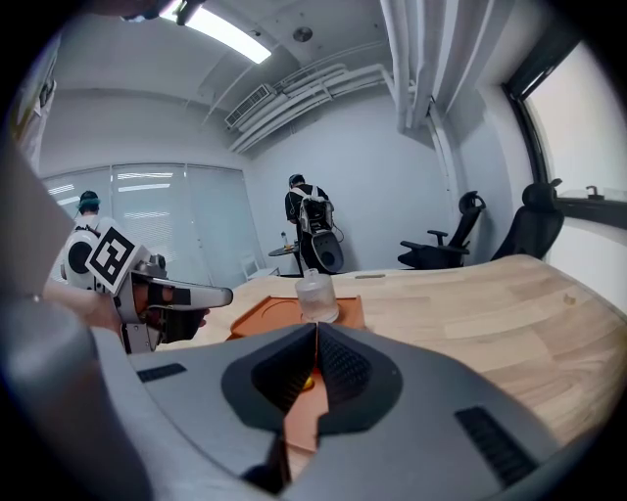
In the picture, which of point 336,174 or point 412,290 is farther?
point 336,174

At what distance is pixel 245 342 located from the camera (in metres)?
0.07

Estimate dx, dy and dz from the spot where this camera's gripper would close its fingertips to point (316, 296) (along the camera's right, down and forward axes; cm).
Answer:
(0.8, 2.2, 12.8)

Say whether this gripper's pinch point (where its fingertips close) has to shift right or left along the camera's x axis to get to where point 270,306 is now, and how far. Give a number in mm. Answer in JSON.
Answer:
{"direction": "left", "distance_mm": 104}

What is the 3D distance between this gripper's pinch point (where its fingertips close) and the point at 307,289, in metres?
0.13

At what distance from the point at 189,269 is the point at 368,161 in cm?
278.9

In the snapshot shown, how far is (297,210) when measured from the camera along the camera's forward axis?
1.49 m

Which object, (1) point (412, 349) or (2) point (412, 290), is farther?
(2) point (412, 290)

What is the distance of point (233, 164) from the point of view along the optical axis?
2240mm

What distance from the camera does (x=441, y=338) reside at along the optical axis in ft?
0.66

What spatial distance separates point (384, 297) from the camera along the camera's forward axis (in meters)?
0.39

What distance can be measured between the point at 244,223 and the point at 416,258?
8.430 ft

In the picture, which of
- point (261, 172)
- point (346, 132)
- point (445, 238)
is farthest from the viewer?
point (261, 172)

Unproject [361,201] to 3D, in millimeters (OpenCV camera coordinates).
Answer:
(611, -658, 1894)

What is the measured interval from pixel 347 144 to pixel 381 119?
1.903 feet

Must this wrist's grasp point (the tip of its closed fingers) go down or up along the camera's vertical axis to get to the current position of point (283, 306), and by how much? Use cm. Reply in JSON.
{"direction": "down", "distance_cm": 8.2}

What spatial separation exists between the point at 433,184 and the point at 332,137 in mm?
1499

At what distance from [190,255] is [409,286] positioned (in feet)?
7.76

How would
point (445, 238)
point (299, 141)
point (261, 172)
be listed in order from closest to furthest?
1. point (445, 238)
2. point (299, 141)
3. point (261, 172)

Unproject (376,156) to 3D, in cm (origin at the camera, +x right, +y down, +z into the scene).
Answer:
(77.8, -121.8, 165.6)

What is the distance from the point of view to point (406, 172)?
5.100 ft

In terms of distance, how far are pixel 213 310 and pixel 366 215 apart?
192.0 centimetres

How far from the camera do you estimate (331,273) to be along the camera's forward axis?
1502mm

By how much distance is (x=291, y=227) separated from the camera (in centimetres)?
241.7

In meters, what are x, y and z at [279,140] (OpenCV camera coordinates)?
(-0.639, -1.904, 2.191)

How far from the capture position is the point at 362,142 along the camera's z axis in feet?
5.51
